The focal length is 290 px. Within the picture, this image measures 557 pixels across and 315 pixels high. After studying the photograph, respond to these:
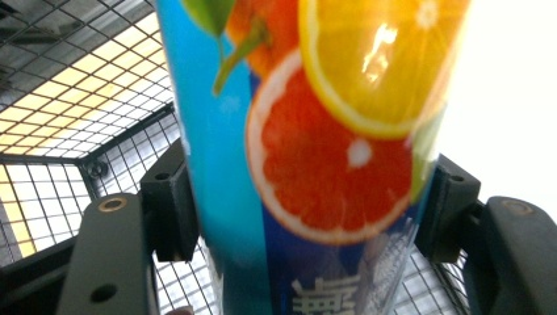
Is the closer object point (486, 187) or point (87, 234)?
point (87, 234)

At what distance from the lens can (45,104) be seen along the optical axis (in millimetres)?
156

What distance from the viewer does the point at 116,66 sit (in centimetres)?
15.4

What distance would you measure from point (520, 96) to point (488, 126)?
2.7cm

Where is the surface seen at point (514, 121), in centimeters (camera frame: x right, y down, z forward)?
(14.7, -2.3, 17.7)

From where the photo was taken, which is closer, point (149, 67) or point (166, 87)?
point (149, 67)

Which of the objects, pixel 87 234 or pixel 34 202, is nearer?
pixel 87 234

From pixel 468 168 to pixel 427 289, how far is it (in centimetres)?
8.2

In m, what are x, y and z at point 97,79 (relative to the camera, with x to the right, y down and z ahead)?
(-0.101, -0.044, 0.158)

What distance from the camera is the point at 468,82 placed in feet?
0.595

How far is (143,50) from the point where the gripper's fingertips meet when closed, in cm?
11.1

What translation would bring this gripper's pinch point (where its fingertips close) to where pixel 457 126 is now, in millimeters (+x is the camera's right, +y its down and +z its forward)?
(105, -22, 70)

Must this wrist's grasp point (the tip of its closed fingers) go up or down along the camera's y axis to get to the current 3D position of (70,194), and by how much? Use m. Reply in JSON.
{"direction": "down", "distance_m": 0.026}

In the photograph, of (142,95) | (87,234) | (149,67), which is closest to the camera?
(87,234)

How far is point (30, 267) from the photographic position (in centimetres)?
6.3

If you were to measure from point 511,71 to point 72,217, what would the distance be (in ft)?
1.022

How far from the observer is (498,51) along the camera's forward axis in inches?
7.06

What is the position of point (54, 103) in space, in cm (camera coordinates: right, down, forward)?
(-12.6, -3.1, 15.9)

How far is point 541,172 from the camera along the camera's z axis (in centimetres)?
17.4

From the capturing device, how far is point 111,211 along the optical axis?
0.070 metres

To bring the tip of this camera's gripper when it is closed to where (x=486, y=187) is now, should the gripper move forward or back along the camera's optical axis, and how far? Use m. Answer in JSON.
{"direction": "forward", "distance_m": 0.067}

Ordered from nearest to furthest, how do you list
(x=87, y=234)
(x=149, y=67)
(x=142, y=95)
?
(x=87, y=234) < (x=149, y=67) < (x=142, y=95)

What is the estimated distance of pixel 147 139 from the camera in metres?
0.216

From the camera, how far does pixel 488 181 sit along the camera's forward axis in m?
0.178

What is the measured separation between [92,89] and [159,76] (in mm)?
39

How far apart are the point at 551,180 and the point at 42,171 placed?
334mm

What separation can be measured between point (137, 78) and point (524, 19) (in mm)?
244
